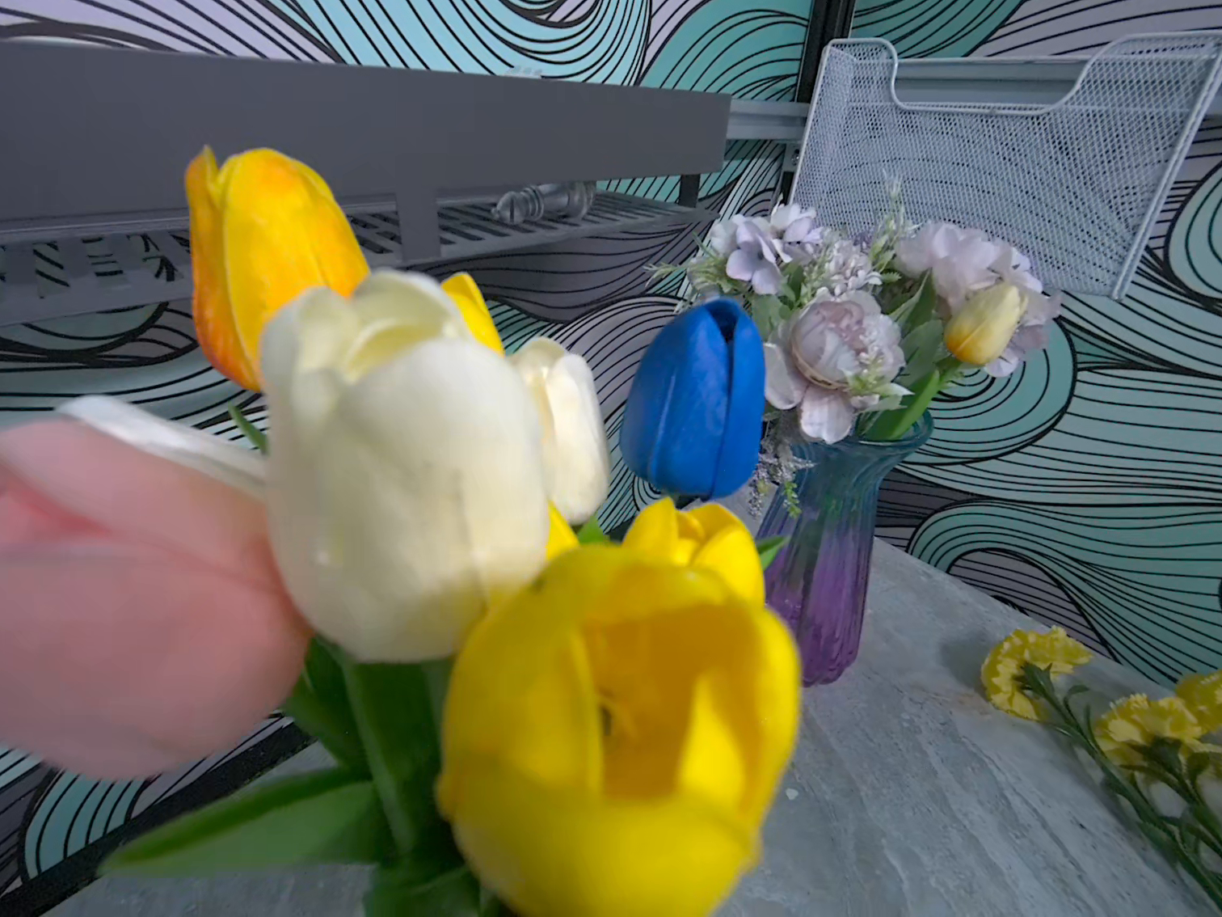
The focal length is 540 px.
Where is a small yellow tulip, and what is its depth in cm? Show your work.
Pixel: (271, 234)
Opposite edges: (193, 310), (319, 176)
Size in pixels = sqrt((319 - 193)**2 + (310 - 176)**2) = 184 px
Physical size ~ 3.3 cm
Distance from the camera = focal length * physical size / size in pixels = 540 * 3.3 / 184 = 9.7 cm
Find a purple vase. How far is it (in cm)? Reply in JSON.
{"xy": [815, 578], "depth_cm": 41.4}
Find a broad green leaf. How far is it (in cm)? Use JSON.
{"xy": [309, 817], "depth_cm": 7.5}
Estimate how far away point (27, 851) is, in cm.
33.2
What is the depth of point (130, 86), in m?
0.137
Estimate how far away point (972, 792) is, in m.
0.382
